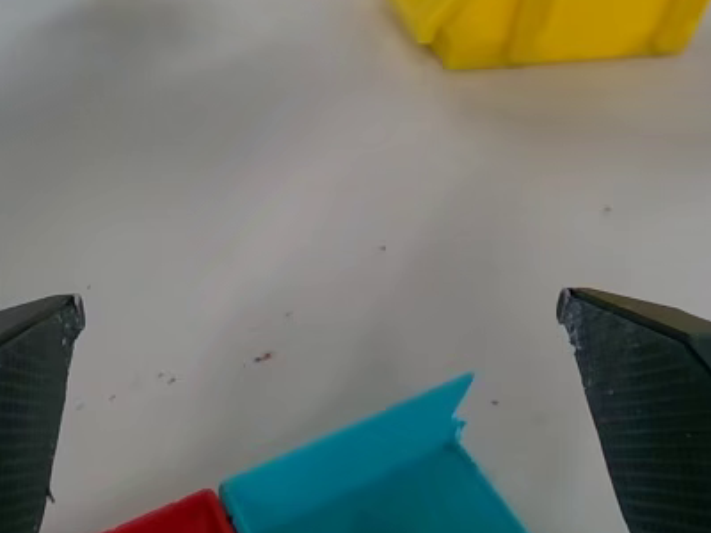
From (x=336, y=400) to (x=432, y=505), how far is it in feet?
0.140

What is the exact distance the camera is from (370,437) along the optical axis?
17.7 cm

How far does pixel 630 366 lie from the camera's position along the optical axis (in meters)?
0.088

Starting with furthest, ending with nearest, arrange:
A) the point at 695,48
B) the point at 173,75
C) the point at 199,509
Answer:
the point at 695,48 → the point at 173,75 → the point at 199,509

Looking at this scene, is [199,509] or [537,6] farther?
[537,6]

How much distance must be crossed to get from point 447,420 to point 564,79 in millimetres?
235

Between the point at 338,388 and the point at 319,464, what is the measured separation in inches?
1.76

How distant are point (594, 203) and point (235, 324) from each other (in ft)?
0.516

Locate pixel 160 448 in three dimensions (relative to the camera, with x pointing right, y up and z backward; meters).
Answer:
(-0.055, -0.051, -0.193)

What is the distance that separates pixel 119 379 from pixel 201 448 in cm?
3.6

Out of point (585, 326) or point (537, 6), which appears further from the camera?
point (537, 6)

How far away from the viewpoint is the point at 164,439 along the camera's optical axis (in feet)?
0.640

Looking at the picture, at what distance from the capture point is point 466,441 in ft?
0.672

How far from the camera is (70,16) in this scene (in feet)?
1.186

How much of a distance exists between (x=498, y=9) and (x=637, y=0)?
0.248 feet

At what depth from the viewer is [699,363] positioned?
0.075 metres

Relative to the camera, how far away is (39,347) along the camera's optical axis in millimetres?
83

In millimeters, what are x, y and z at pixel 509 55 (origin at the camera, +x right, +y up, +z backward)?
(75, 104, -355)

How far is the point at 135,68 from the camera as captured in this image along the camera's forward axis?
33.1cm

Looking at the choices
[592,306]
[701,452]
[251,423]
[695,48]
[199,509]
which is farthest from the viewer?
[695,48]

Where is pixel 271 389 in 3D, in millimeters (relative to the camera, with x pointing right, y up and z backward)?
(-26, -38, -212)

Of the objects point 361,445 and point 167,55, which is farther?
point 167,55

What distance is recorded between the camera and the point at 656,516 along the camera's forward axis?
3.22 inches
